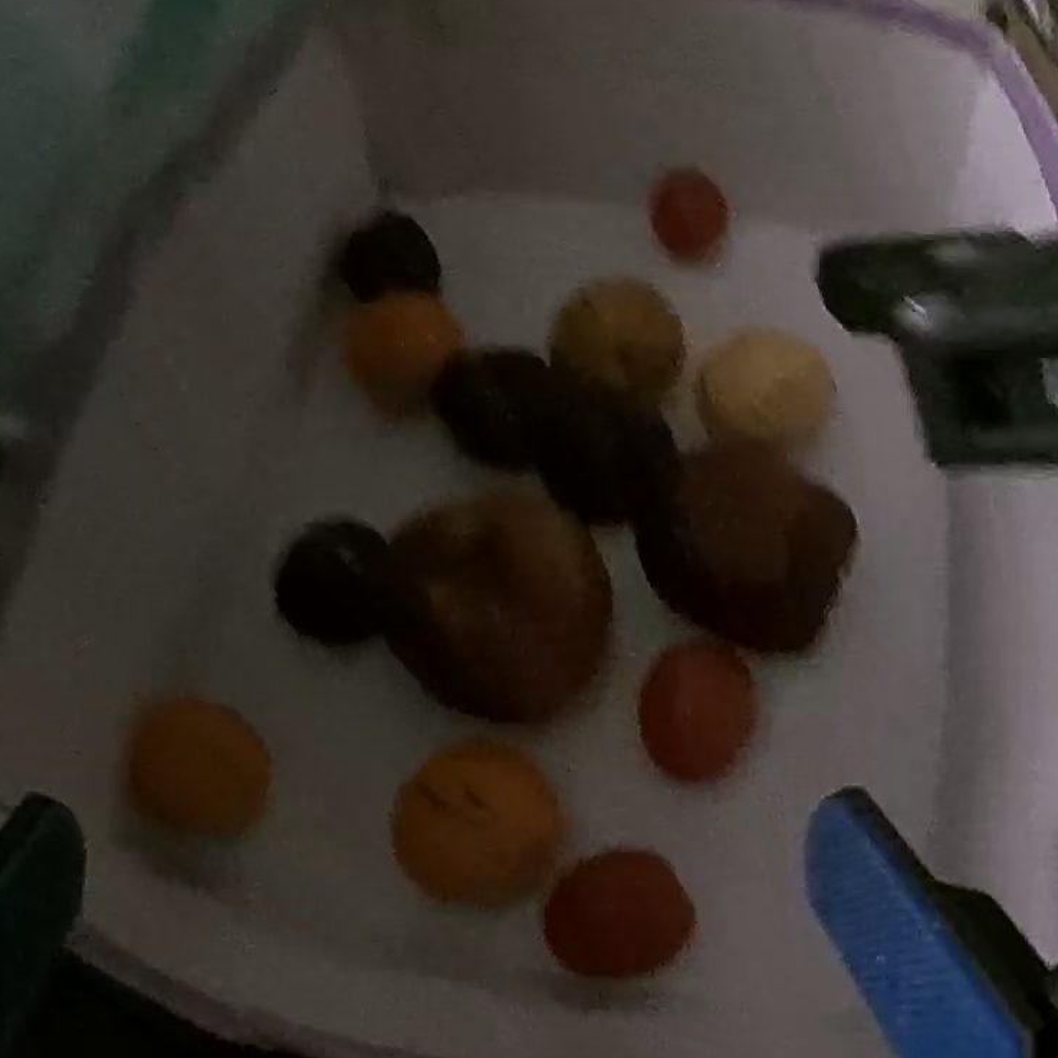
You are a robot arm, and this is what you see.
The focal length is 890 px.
Moving the fruits over to the white box at x=755, y=72 requires a horizontal shift in the frame to the right.
Toward the fruits, the white box at x=755, y=72 must move in the image in this vertical direction: down.
